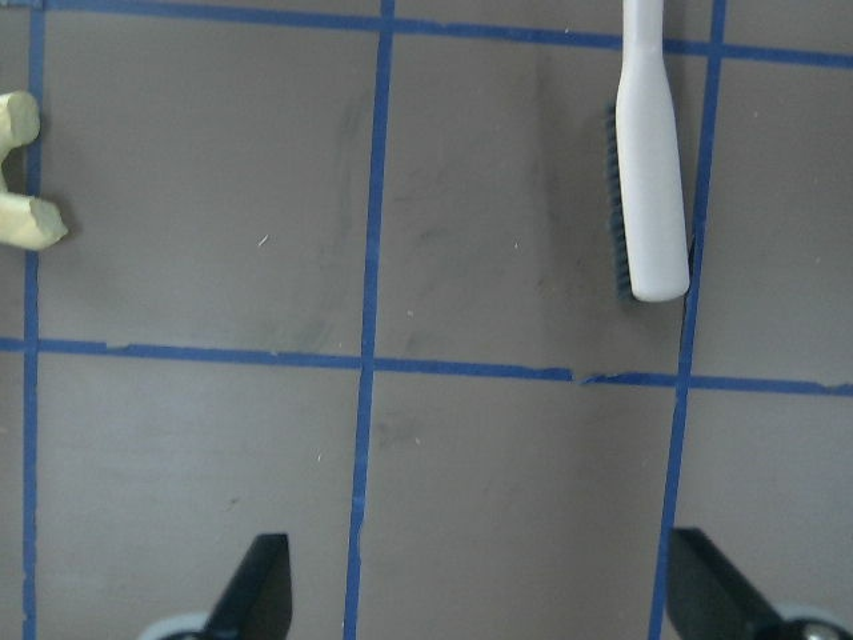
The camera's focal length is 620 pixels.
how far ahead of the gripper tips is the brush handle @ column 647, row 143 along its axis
0.246 m
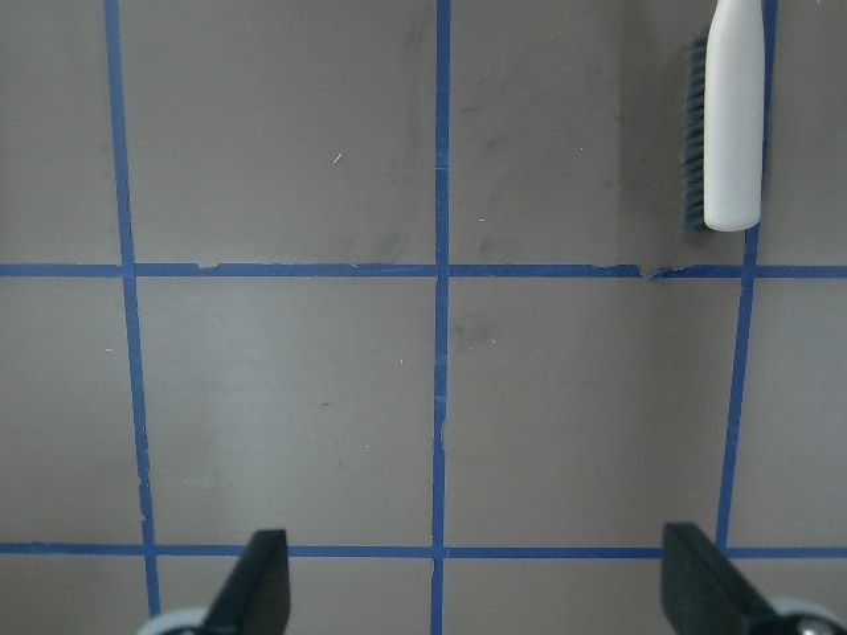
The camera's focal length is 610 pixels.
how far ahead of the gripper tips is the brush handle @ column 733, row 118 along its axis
0.254 m
